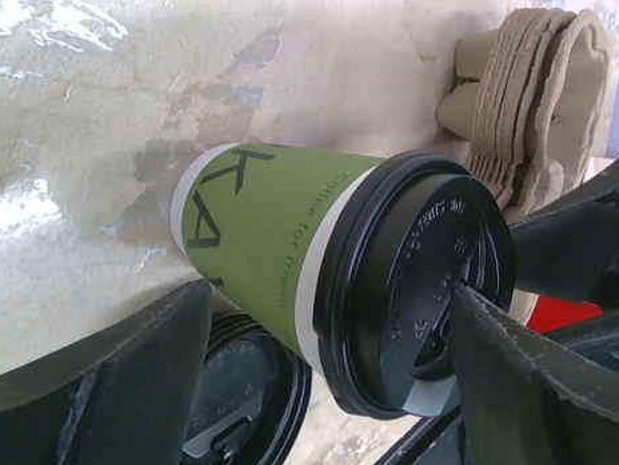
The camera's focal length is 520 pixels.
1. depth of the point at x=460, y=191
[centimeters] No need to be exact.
16 cm
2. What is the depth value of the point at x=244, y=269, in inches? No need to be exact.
7 in
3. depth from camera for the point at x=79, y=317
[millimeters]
216 mm
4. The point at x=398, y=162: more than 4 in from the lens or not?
Yes
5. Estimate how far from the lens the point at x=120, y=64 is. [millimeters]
196 mm
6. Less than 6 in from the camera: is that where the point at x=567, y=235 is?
No
